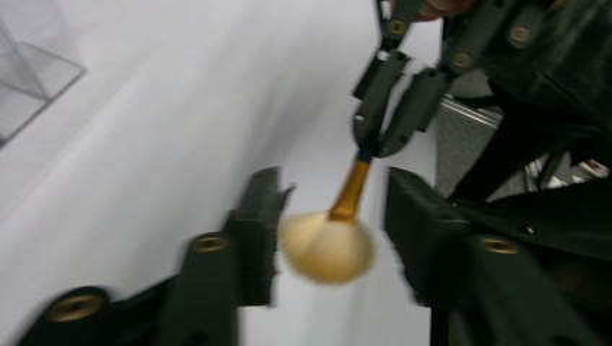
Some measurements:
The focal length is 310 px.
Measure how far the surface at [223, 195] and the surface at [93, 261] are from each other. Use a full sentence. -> The distance of the surface at [223, 195] from the surface at [93, 261] is about 8.8 centimetres.
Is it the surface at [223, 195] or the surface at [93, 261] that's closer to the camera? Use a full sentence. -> For the surface at [223, 195] versus the surface at [93, 261], closer to the camera is the surface at [93, 261].
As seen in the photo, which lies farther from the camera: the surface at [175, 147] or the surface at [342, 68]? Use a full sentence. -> Of the surface at [175, 147] and the surface at [342, 68], the camera is farther from the surface at [342, 68].
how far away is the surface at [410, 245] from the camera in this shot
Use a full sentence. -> The picture puts the surface at [410, 245] at a depth of 8.1 centimetres.
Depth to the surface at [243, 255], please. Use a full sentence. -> Looking through the camera, the surface at [243, 255] is about 7.5 centimetres away.
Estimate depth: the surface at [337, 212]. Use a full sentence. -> By my estimate, the surface at [337, 212] is 9.4 centimetres from the camera.
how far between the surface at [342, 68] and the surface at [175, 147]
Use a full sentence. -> The segment joining the surface at [342, 68] and the surface at [175, 147] has a length of 19.2 centimetres.
